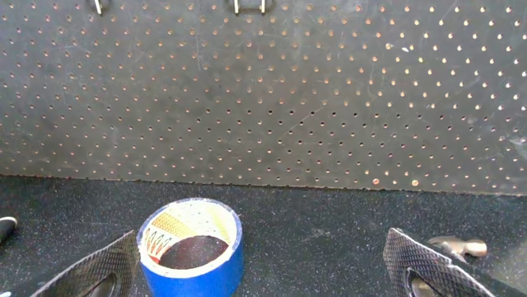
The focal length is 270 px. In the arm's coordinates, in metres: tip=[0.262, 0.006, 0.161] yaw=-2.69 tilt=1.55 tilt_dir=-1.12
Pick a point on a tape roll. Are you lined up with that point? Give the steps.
Tape roll: pixel (191, 247)
Where the gripper would land if lowered vertically: below the image
Gap right in the image: about -0.074 m
Gap up in the image: about 0.117 m
Image right, in the arm's axes = (cos(yaw), sin(yaw)) = (cos(-2.69), sin(-2.69)) = (-0.900, -0.436)
Image up, in the arm's axes = (-sin(yaw), cos(yaw)) = (0.436, -0.900)
Move = gap right * image right + gap up * image up = -0.074 * (-0.900, -0.436) + 0.117 * (0.436, -0.900) = (0.118, -0.073) m
New position = tip + move = (0.262, 0.006) + (0.118, -0.073) = (0.380, -0.067) m
Length of the move = sqrt(0.118^2 + (-0.073)^2) = 0.139 m
Lined up (within 0.02 m)? 0.139 >= 0.02, so no
